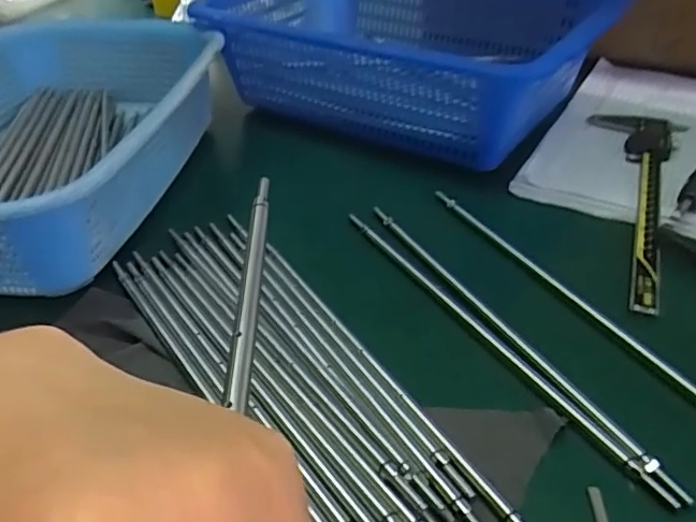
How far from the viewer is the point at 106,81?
59.3cm

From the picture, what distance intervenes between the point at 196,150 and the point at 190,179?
2.8 centimetres

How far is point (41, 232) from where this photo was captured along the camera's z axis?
364 mm

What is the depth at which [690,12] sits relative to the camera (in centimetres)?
60.2

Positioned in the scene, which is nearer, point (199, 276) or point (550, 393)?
point (550, 393)

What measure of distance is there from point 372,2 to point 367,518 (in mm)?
602

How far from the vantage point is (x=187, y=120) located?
1.730 feet

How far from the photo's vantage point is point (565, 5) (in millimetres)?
622

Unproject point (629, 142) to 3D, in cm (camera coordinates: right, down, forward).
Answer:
(23.9, -10.1, 54.5)

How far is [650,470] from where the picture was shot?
12.05 inches

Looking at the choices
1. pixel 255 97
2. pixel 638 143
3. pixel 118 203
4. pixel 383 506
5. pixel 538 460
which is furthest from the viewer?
pixel 255 97

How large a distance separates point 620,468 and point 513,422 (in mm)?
52

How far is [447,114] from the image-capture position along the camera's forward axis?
0.52m

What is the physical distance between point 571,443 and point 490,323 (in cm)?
8.4

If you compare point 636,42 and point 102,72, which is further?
point 636,42

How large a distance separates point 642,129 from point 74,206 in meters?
0.47

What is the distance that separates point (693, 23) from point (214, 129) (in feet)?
1.56

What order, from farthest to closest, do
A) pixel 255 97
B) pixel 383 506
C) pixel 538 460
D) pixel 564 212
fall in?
pixel 255 97
pixel 564 212
pixel 538 460
pixel 383 506

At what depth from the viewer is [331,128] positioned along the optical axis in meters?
0.59

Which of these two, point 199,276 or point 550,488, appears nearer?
point 550,488

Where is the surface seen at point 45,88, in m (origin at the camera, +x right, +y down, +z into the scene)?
(-0.291, -0.166, 0.590)

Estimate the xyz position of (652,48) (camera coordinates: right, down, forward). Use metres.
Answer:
(0.309, -0.216, 0.650)

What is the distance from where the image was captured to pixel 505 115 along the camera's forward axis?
1.655ft
